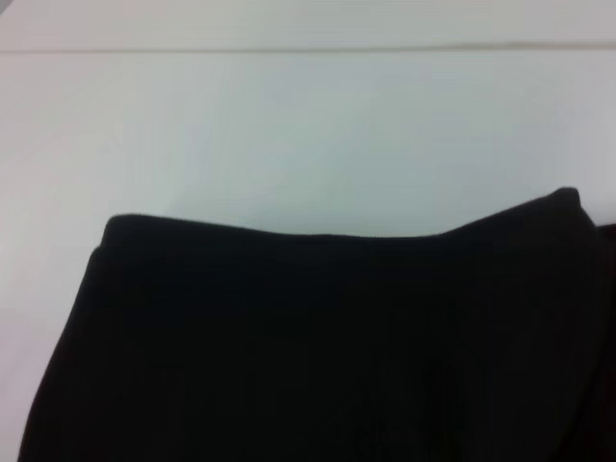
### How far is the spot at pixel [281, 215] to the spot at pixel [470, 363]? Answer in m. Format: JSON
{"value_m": 0.138}

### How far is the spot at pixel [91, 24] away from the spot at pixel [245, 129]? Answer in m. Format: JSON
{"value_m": 0.282}

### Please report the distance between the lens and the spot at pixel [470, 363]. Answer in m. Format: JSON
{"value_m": 0.215}

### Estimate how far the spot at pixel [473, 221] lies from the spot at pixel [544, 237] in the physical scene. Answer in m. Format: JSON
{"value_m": 0.033}

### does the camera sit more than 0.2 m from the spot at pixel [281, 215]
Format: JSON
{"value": true}

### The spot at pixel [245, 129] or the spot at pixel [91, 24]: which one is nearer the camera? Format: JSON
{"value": "spot at pixel [245, 129]"}

